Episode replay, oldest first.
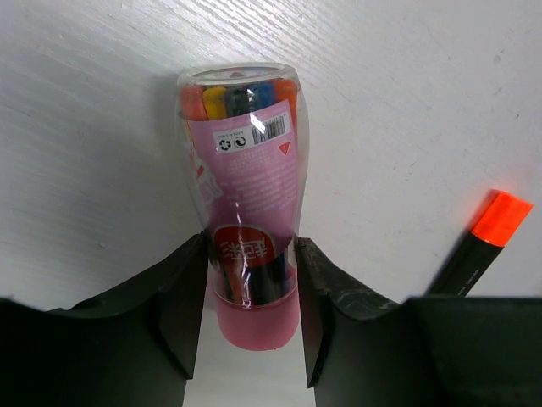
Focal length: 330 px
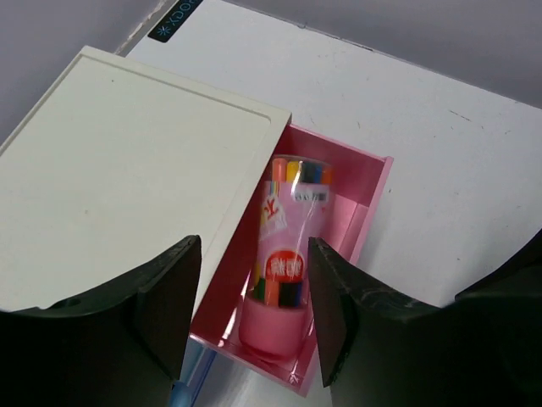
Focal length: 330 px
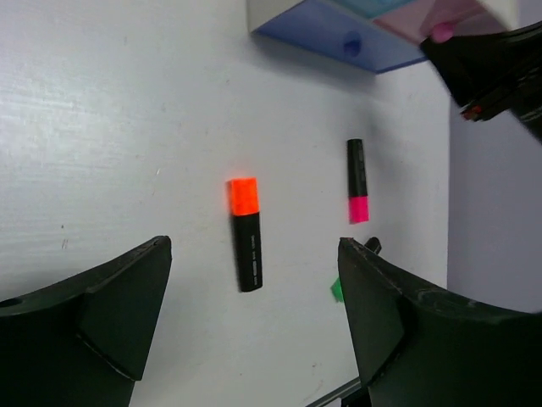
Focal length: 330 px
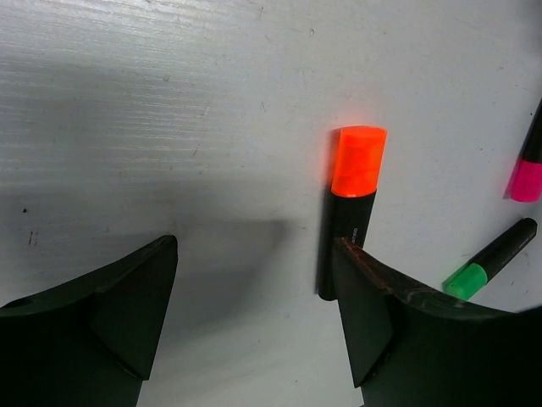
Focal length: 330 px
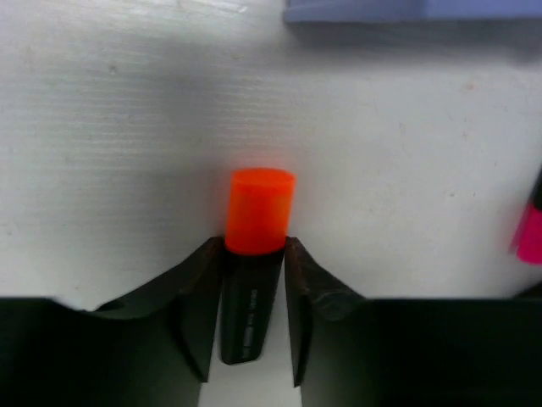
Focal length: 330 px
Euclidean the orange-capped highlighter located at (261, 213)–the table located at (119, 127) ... 0.060 m
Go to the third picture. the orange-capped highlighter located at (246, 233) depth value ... 0.300 m
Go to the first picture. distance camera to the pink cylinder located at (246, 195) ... 0.115 m
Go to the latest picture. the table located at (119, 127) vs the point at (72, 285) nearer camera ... the table located at (119, 127)
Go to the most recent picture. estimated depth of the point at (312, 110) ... 0.131 m
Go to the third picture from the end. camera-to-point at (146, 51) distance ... 0.252 m
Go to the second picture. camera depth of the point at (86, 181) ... 0.206 m
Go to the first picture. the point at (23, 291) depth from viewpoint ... 0.152 m
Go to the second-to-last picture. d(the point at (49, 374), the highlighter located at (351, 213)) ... 0.144 m
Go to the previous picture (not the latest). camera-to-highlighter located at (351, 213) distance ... 0.175 m
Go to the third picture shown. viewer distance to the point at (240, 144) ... 0.312 m
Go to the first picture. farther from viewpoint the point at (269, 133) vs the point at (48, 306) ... the point at (48, 306)
